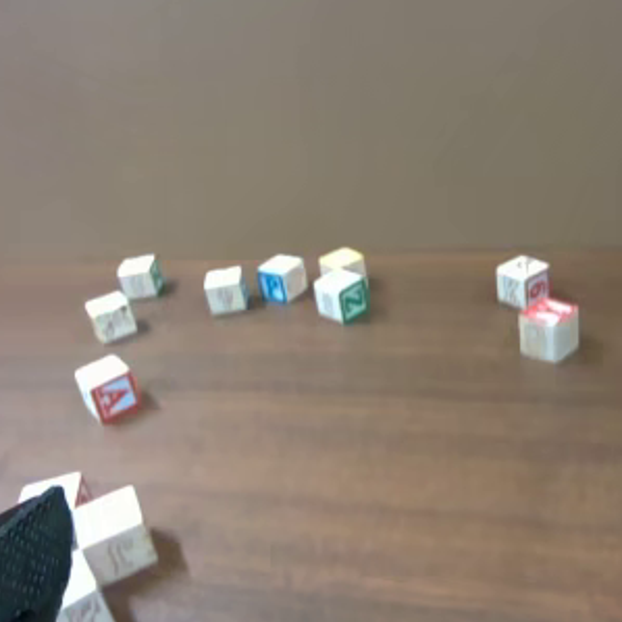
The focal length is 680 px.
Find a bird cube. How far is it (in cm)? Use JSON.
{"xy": [115, 541], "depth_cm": 32.1}
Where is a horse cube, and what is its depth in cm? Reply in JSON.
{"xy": [281, 273], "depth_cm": 57.5}
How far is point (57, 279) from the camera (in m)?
0.708
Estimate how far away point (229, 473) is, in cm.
39.4
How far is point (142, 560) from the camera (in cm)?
33.3
